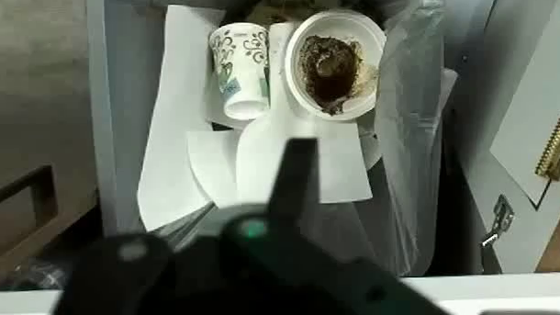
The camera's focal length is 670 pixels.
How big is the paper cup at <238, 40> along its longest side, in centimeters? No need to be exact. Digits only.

13

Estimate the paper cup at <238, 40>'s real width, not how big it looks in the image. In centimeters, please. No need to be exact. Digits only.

7

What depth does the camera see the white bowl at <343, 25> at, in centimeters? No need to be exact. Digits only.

97

